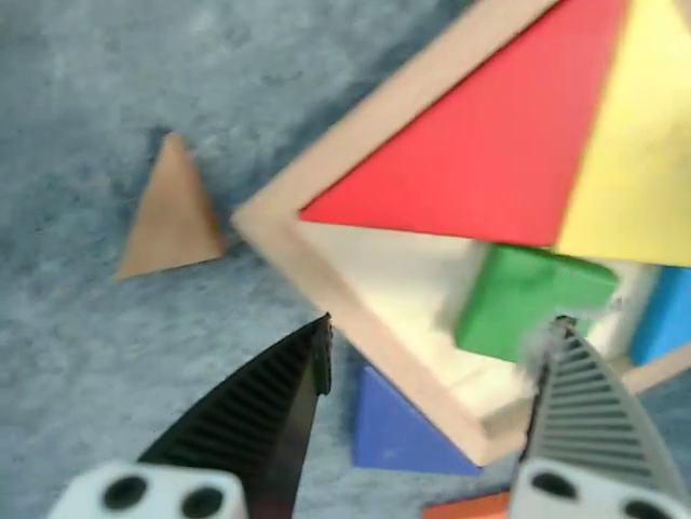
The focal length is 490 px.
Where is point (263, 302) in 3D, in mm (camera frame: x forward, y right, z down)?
(153, -26, 13)

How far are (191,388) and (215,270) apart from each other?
0.161 feet

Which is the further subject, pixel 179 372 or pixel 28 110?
pixel 179 372

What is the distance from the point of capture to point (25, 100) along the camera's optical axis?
127 mm

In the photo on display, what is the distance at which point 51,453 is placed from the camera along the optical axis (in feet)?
0.62

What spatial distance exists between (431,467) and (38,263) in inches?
5.68

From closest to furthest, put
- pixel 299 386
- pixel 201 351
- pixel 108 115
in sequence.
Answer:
1. pixel 299 386
2. pixel 108 115
3. pixel 201 351

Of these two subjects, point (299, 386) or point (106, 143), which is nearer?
point (299, 386)

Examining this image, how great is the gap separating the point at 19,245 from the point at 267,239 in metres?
0.08

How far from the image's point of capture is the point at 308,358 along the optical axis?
4.42 inches

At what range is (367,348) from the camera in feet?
0.49

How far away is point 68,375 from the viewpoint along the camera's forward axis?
0.558ft

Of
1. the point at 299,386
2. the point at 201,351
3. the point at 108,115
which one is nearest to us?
the point at 299,386

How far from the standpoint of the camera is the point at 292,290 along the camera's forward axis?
0.15 metres

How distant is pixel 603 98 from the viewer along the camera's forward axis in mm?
111

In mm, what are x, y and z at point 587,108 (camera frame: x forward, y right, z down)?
(112, 55, -35)

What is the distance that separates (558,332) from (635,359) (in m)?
0.06

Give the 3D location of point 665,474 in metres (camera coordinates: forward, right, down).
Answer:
(0.073, 0.048, 0.032)

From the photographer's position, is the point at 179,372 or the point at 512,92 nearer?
the point at 512,92

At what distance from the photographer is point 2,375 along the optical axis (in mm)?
172

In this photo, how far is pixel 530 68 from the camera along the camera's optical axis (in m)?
0.11
